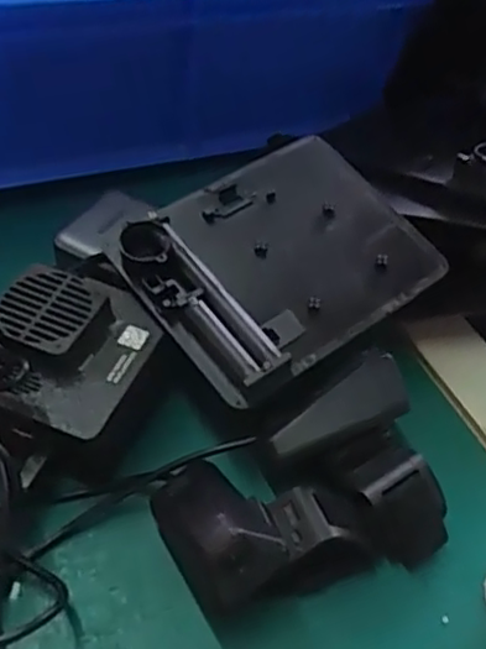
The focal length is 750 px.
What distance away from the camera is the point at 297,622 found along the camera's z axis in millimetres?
305

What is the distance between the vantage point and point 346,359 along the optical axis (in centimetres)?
33.9

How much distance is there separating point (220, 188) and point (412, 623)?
224 millimetres

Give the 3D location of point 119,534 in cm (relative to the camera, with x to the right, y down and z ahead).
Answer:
(-5.2, 9.1, 32.9)

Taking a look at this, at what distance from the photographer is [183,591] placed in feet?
1.025

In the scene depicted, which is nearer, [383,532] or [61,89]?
[383,532]

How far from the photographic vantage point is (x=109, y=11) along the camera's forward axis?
1.296 ft

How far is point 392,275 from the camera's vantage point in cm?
35.8

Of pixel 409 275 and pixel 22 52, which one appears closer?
pixel 409 275

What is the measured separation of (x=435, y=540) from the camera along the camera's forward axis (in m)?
0.321

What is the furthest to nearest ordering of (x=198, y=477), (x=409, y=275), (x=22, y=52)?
(x=22, y=52) > (x=409, y=275) > (x=198, y=477)

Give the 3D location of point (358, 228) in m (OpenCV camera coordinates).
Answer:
(0.059, -0.048, 0.376)

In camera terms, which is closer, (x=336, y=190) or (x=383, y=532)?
(x=383, y=532)

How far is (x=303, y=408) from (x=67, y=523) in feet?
0.367

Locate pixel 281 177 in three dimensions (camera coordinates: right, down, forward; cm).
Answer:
(2.1, -7.6, 39.1)

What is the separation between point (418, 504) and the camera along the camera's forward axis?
318 millimetres

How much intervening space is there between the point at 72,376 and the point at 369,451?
13.3 centimetres

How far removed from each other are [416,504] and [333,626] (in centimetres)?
6.2

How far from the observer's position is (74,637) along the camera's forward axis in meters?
0.302

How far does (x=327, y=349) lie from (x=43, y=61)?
0.710 feet

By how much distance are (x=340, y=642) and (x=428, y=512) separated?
0.066 metres

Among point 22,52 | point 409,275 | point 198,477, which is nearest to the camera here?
point 198,477

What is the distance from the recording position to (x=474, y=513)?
1.105ft
